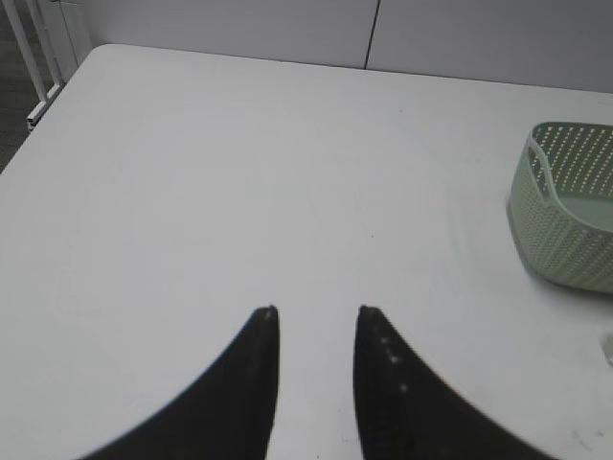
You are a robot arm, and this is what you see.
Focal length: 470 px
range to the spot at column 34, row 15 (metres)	0.629
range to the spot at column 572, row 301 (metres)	0.397
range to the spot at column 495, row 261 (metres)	0.424
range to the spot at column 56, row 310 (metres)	0.375
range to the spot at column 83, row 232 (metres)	0.428
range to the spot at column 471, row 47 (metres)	0.626
